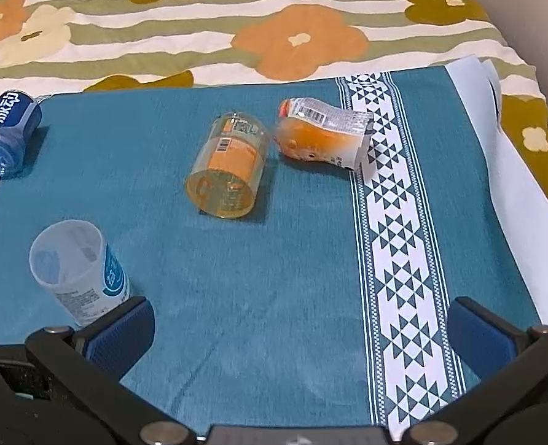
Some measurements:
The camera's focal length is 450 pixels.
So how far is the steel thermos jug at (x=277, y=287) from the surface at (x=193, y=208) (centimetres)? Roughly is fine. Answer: Not in this picture
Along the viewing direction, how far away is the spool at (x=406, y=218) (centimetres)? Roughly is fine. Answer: Not in this picture
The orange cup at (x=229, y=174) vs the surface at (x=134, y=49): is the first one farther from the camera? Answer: No
